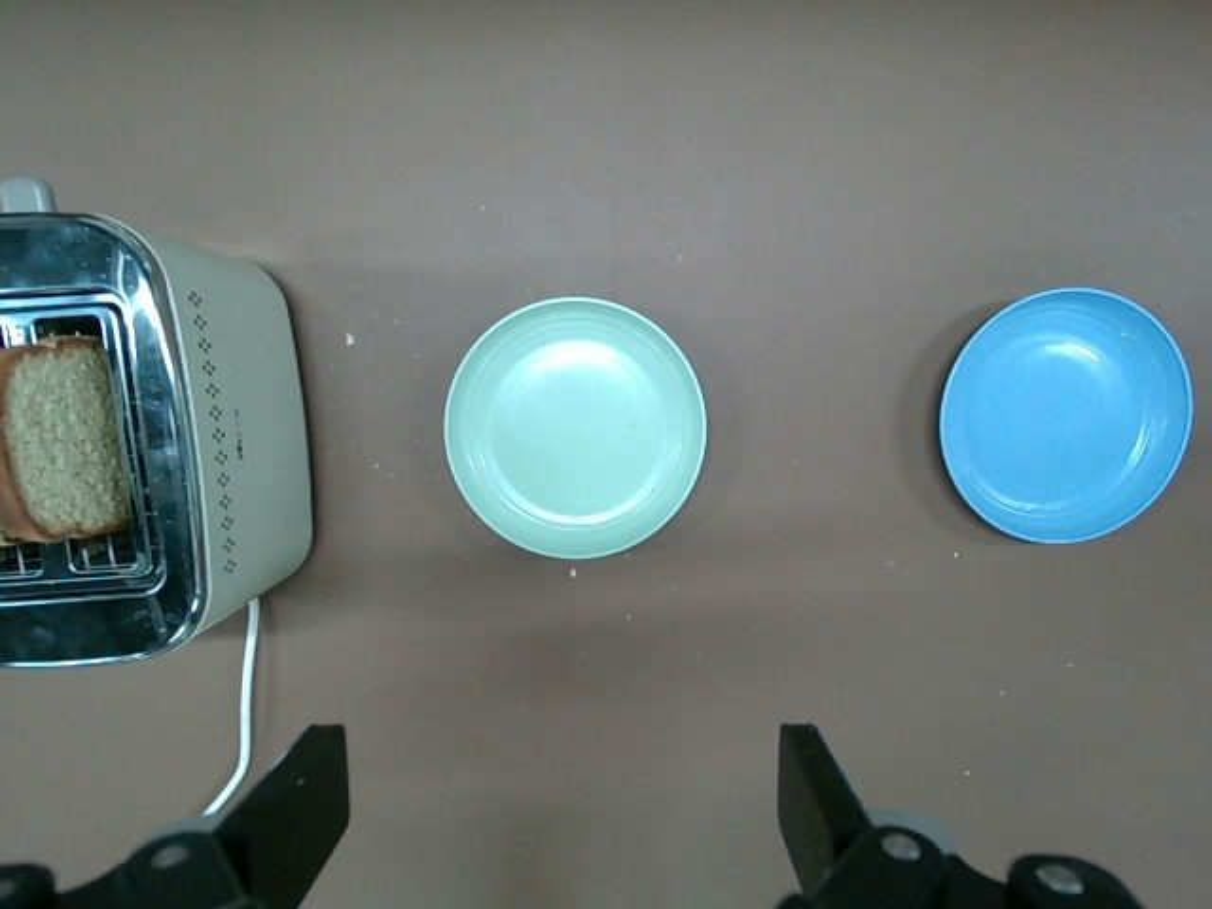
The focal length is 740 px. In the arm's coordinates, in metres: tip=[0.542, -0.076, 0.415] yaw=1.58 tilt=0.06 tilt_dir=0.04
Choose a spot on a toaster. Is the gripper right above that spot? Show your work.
Toaster: at (192, 322)
Going straight down, the gripper lands at: (598, 464)
Error right in the picture ≈ -0.225 m
Error up in the picture ≈ 0.107 m
Picture right, in the arm's axes = (cos(yaw), sin(yaw)) = (cos(1.58), sin(1.58)) = (-0.009, 1.000)
Picture up, in the arm's axes = (-sin(yaw), cos(yaw)) = (-1.000, -0.009)
Move = error right · picture right + error up · picture up = -0.225 · (-0.009, 1.000) + 0.107 · (-1.000, -0.009) = (-0.105, -0.226) m
Target = tip + move = (0.542, -0.076) + (-0.105, -0.226) = (0.437, -0.302) m
Length of the move = √((-0.105)² + (-0.226)²) = 0.249 m
Lined up (within 0.02 m)? 0.249 ≥ 0.02, so no
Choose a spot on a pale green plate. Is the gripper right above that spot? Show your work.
Pale green plate: at (574, 406)
Going straight down, the gripper lands at: (598, 464)
Error right in the picture ≈ -0.017 m
Error up in the picture ≈ 0.045 m
Picture right, in the arm's axes = (cos(yaw), sin(yaw)) = (cos(1.58), sin(1.58)) = (-0.009, 1.000)
Picture up, in the arm's axes = (-sin(yaw), cos(yaw)) = (-1.000, -0.009)
Move = error right · picture right + error up · picture up = -0.017 · (-0.009, 1.000) + 0.045 · (-1.000, -0.009) = (-0.045, -0.017) m
Target = tip + move = (0.542, -0.076) + (-0.045, -0.017) = (0.497, -0.093) m
Length of the move = √((-0.045)² + (-0.017)²) = 0.048 m
Lined up (within 0.02 m)? 0.048 ≥ 0.02, so no
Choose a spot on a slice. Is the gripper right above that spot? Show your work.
Slice: at (65, 478)
Going straight down, the gripper lands at: (598, 464)
Error right in the picture ≈ -0.273 m
Error up in the picture ≈ 0.028 m
Picture right, in the arm's axes = (cos(yaw), sin(yaw)) = (cos(1.58), sin(1.58)) = (-0.009, 1.000)
Picture up, in the arm's axes = (-sin(yaw), cos(yaw)) = (-1.000, -0.009)
Move = error right · picture right + error up · picture up = -0.273 · (-0.009, 1.000) + 0.028 · (-1.000, -0.009) = (-0.026, -0.273) m
Target = tip + move = (0.542, -0.076) + (-0.026, -0.273) = (0.516, -0.349) m
Length of the move = √((-0.026)² + (-0.273)²) = 0.274 m
Lined up (within 0.02 m)? 0.274 ≥ 0.02, so no
